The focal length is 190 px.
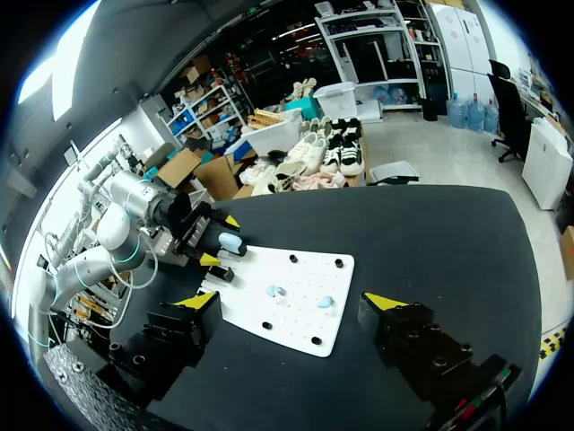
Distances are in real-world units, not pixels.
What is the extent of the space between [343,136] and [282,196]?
69.2cm

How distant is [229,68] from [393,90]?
2.77m

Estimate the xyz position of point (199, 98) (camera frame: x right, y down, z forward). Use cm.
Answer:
(-189.3, -263.2, 293.3)

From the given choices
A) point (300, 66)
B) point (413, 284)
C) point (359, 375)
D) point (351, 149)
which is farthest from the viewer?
point (300, 66)

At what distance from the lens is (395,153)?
5.436 ft

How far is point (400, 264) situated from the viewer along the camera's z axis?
246 millimetres

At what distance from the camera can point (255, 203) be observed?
19.98 inches

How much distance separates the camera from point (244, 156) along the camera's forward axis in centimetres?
213.8

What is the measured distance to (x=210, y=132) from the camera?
347.2 cm

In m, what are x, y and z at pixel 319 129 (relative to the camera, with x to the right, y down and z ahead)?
(0.189, -0.631, 1.126)

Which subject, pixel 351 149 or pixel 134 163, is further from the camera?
pixel 134 163

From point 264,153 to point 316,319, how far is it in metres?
1.27

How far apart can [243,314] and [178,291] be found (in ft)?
0.76

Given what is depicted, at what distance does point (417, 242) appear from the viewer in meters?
0.25

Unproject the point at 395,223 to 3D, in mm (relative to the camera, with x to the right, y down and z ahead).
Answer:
(183, -4, 295)

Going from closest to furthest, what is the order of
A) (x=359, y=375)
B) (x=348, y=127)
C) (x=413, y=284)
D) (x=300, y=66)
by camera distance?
1. (x=359, y=375)
2. (x=413, y=284)
3. (x=348, y=127)
4. (x=300, y=66)

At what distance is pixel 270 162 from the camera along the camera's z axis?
1.07 meters

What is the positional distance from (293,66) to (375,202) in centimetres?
355.8

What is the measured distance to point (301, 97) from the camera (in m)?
1.29

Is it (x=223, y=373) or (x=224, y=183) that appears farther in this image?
(x=224, y=183)

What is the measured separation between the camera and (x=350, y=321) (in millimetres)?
226

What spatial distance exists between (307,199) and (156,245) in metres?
0.64

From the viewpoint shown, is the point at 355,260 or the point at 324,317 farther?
the point at 355,260
